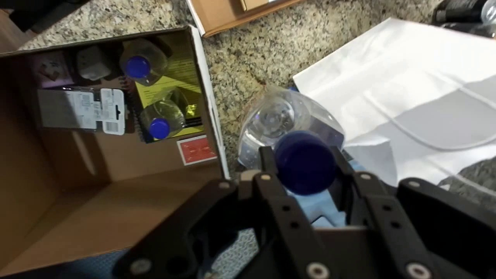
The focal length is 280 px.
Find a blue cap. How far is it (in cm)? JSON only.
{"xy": [305, 162], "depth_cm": 14.9}
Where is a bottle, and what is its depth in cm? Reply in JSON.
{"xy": [143, 63], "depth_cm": 39.4}
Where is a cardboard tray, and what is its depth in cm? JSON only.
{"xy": [93, 186], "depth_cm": 66.5}
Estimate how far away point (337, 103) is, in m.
0.43
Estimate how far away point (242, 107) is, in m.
0.67
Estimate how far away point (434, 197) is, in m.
0.11
